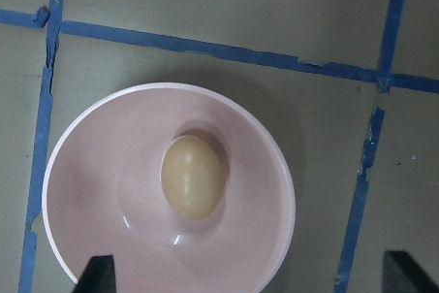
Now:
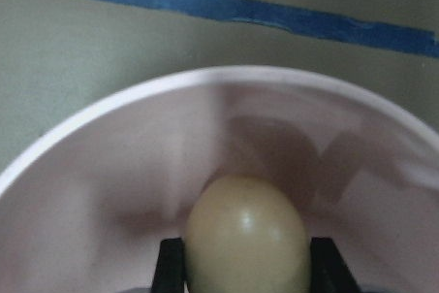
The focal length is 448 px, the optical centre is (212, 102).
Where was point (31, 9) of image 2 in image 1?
[82, 46]
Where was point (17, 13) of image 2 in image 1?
[75, 48]
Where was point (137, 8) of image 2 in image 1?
[135, 45]
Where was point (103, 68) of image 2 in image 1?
[118, 76]
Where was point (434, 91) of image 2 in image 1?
[298, 89]
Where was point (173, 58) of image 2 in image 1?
[154, 71]
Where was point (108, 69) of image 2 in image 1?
[121, 77]
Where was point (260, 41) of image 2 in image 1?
[200, 62]
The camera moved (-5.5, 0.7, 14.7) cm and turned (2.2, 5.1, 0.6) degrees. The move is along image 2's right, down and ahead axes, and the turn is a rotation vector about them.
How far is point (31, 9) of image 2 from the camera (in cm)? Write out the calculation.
In image 1: (82, 46)
Lens distortion: small
Corrected for the turn = (82, 46) rotated by (-2.2, -5.1, -0.6) degrees = (38, 64)
Shift in y = 64 − 9 = 55 px
Pixels from centre = 64 − 102 = -38 px
Depth = (focal length × move down − pixels from centre × move ahead) / shift = (448 × 0.7 − (-38) × 14.7) / 55 = (313.6 − (-558.6)) / 55 = 872.2 / 55 = 15.9 cm
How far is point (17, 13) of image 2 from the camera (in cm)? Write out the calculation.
In image 1: (75, 48)
Lens distortion: small
Corrected for the turn = (75, 48) rotated by (-2.2, -5.1, -0.6) degrees = (30, 66)
Shift in y = 66 − 13 = 53 px
Pixels from centre = 66 − 102 = -36 px
Depth = (focal length × move down − pixels from centre × move ahead) / shift = (448 × 0.7 − (-36) × 14.7) / 53 = (313.6 − (-529.2)) / 53 = 842.8 / 53 = 15.9 cm
